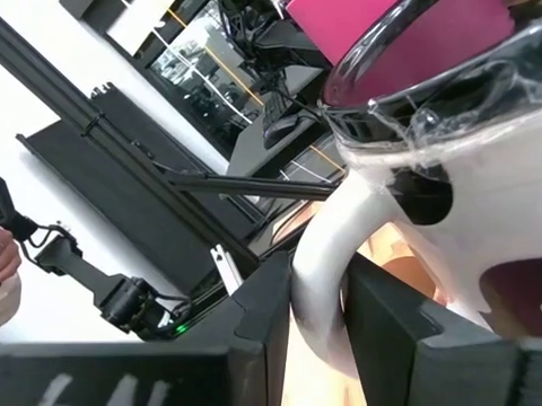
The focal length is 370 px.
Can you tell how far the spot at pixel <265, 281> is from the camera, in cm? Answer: Around 8.2 cm
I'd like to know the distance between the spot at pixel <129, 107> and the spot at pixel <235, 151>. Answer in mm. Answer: Around 2170 mm
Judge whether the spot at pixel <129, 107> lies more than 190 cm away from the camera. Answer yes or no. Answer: Yes
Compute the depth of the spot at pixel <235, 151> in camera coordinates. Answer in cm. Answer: Around 129.0 cm
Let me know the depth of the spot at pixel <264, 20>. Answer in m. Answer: Around 0.571 m
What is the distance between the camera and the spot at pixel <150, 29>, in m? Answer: Around 3.084 m
